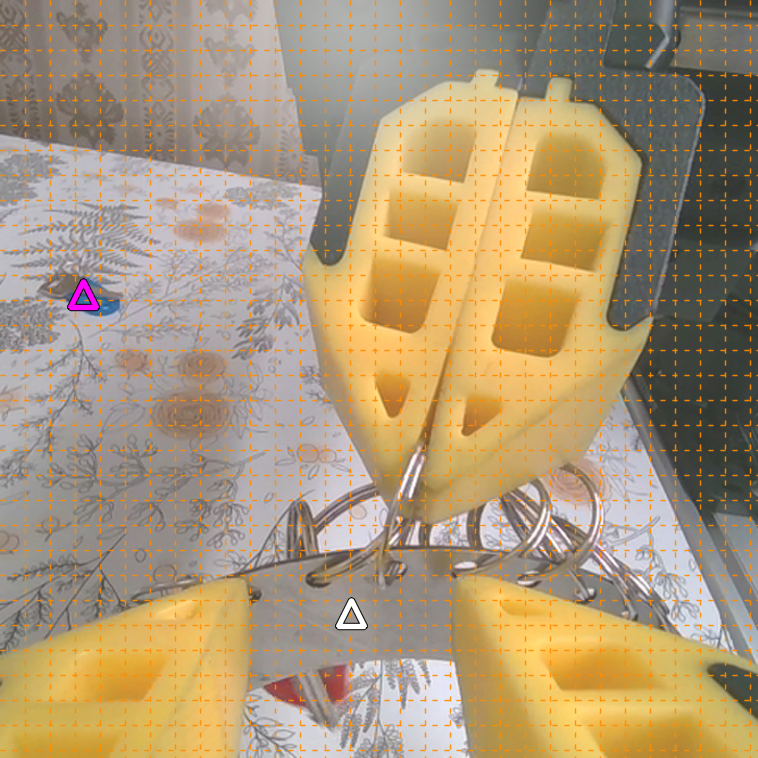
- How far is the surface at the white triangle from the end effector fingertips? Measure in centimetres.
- 0.6 cm
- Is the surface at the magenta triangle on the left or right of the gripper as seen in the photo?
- left
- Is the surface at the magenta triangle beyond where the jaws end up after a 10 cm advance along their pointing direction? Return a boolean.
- true
